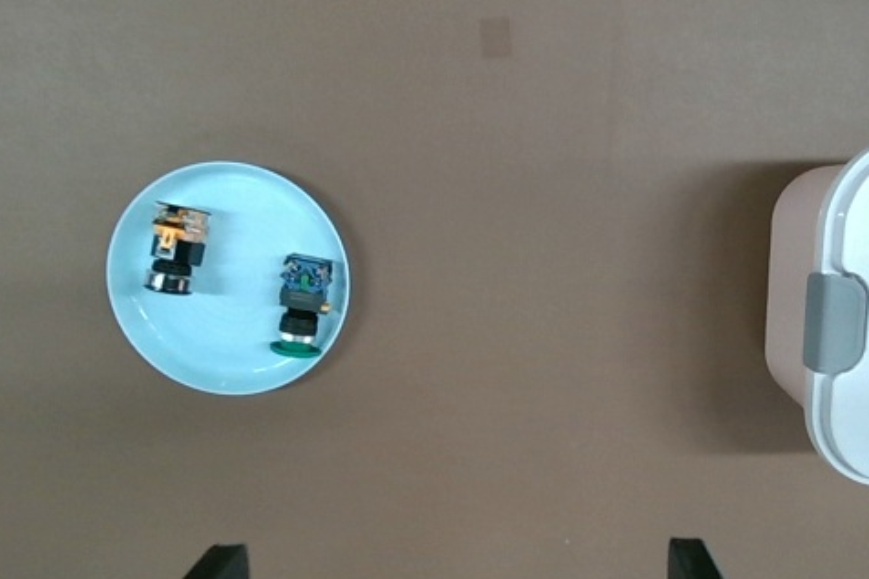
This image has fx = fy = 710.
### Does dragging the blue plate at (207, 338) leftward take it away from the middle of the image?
yes

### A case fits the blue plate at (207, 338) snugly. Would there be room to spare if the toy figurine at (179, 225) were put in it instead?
yes

